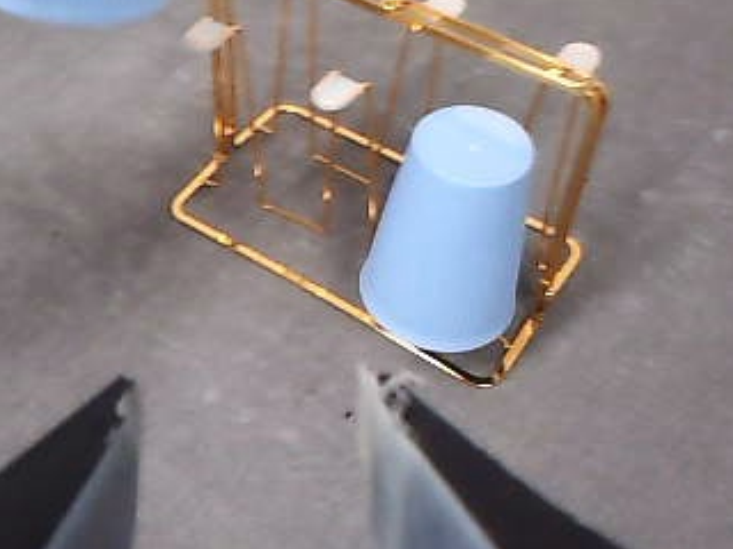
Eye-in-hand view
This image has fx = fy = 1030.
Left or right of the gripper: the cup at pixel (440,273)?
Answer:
Right.
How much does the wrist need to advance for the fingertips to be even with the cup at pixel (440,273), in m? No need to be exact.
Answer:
About 0.33 m.
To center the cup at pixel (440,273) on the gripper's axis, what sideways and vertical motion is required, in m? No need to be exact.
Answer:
0.08 m right and 0.14 m down.
